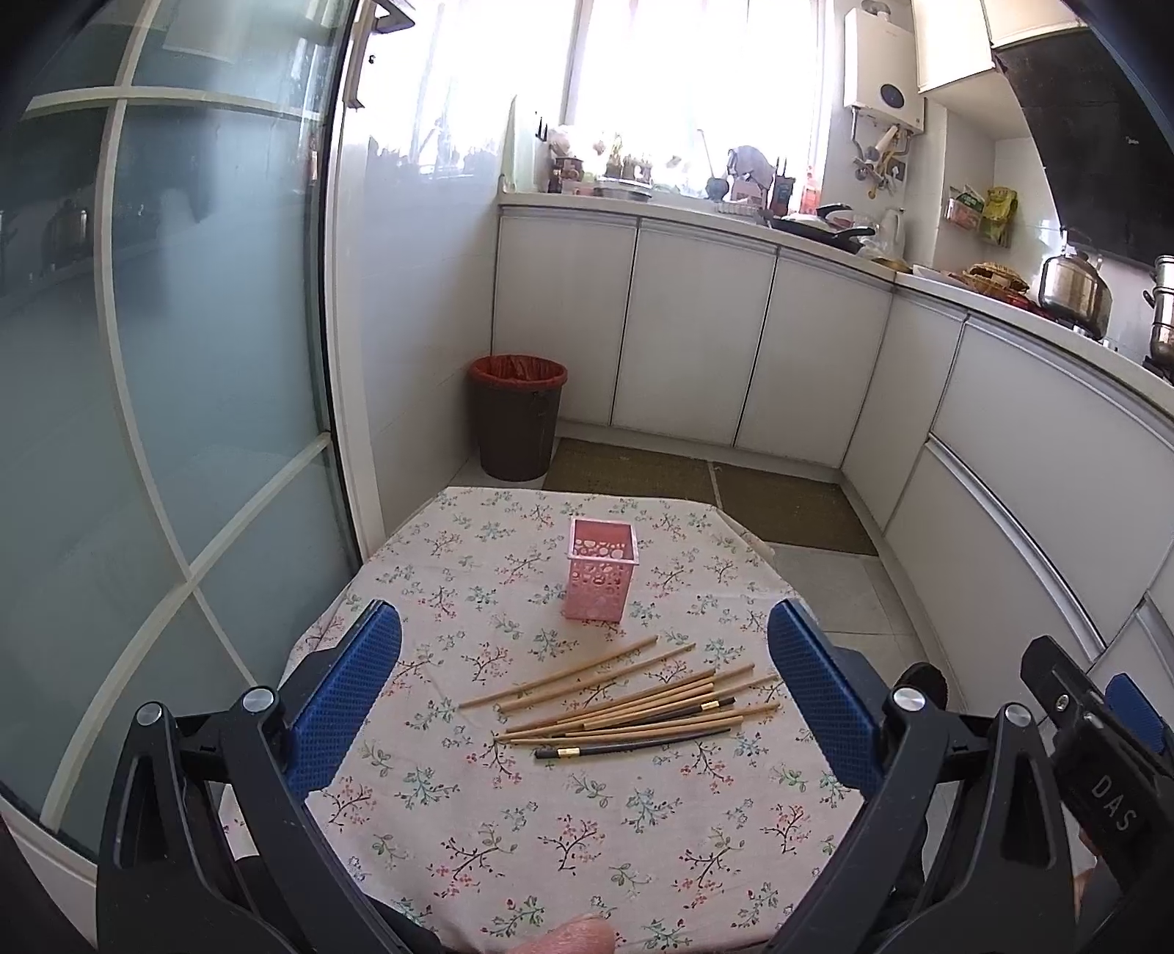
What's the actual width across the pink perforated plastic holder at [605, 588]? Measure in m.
About 0.068 metres.

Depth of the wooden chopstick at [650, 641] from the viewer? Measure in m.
About 0.497 metres.

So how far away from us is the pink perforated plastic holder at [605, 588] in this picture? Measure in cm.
About 49.2 centimetres.

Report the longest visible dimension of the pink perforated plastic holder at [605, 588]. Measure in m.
About 0.117 metres.

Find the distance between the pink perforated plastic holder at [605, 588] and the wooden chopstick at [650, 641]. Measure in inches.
About 3.3 inches.

